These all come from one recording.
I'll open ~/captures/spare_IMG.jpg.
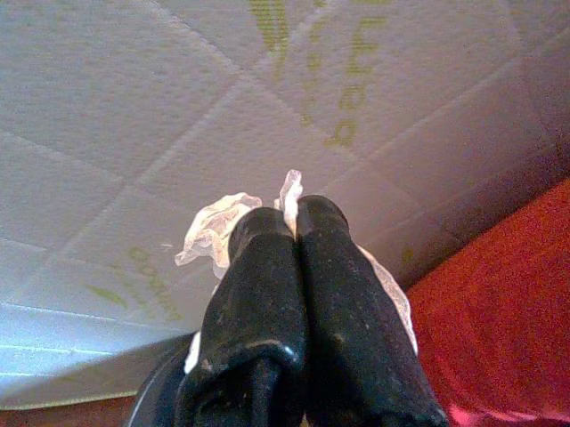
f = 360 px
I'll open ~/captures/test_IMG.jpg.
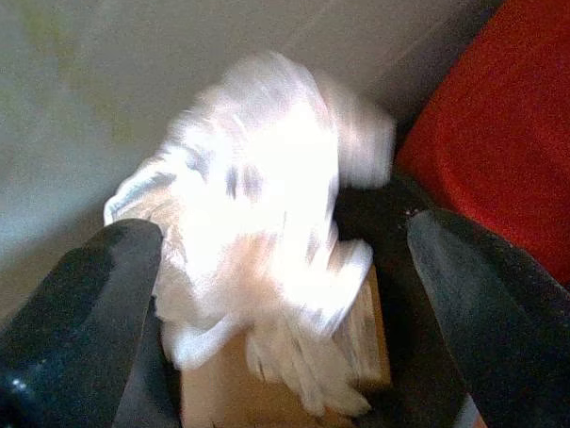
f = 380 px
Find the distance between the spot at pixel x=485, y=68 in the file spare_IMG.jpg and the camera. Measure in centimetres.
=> 20.0 cm.
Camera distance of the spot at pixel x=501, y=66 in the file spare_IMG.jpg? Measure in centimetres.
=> 20.0 cm.
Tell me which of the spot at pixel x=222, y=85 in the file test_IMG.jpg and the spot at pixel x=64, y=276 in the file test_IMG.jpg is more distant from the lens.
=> The spot at pixel x=222, y=85 in the file test_IMG.jpg.
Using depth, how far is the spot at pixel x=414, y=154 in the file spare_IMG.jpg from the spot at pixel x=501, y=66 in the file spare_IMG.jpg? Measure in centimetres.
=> 7.3 cm.
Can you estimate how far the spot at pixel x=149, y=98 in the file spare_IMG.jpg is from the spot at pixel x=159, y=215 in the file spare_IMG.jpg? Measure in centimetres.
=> 10.3 cm.
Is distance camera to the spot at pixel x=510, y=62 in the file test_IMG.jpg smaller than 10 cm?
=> No.
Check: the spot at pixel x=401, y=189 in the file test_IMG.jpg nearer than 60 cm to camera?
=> Yes.
